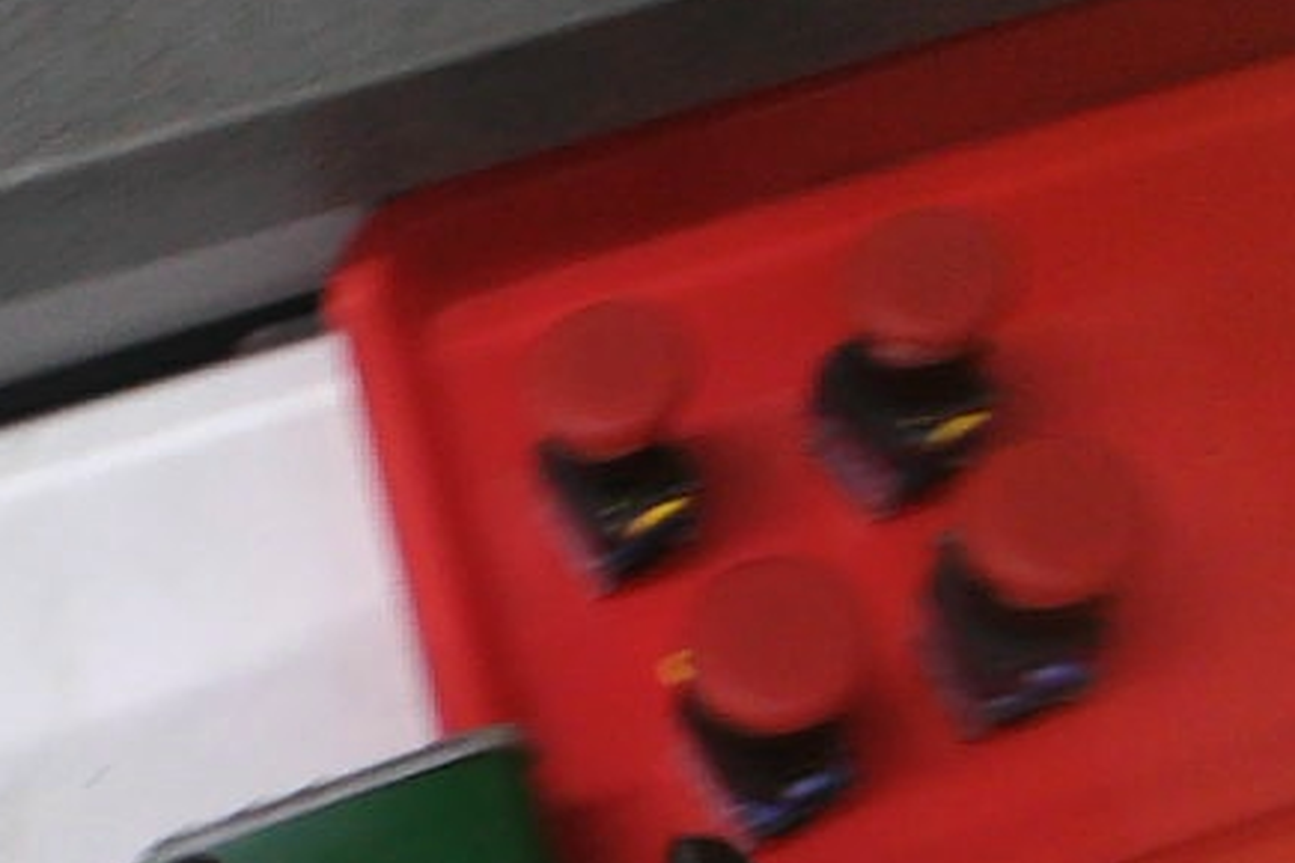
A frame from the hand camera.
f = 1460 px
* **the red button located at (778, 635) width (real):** 3.3 centimeters
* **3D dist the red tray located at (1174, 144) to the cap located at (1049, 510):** 19.7 centimeters
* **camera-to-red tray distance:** 43.0 centimeters
